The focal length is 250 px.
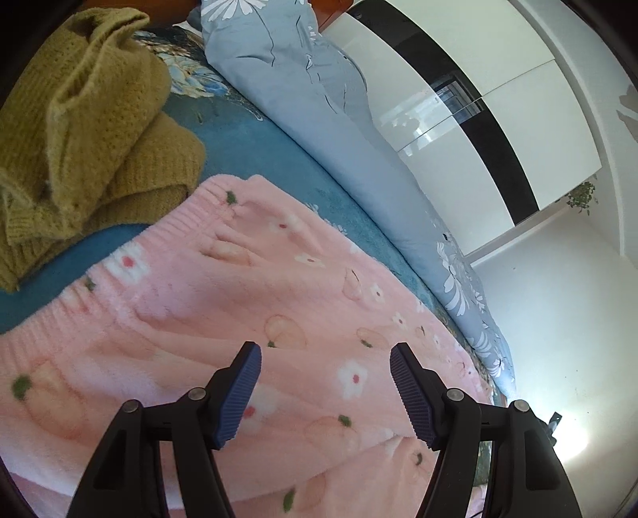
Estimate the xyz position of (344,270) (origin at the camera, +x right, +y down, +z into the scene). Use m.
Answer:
(0.026, -0.011, 0.299)

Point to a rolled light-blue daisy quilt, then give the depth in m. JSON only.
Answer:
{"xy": [311, 100], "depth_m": 0.477}

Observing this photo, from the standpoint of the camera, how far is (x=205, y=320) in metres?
0.149

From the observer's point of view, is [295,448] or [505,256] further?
[505,256]

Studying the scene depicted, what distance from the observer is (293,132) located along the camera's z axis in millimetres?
420

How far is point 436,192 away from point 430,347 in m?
1.633

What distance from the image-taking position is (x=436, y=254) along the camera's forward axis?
21.97 inches

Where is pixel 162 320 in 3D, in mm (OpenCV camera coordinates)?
(-95, 24, 121)

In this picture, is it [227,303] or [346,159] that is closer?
[227,303]

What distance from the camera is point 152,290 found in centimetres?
11.9

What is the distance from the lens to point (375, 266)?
1.188 ft

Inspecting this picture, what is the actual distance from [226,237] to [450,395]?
0.174 metres

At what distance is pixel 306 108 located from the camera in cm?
43.7

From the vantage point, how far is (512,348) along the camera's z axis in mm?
2034

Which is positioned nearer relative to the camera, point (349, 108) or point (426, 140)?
point (349, 108)

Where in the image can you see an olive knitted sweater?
[88, 132]

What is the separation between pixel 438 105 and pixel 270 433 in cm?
189.6

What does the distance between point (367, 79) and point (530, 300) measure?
2964 mm

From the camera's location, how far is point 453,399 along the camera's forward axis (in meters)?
0.071

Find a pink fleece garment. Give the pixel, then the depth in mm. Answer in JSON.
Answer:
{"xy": [239, 287], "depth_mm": 170}
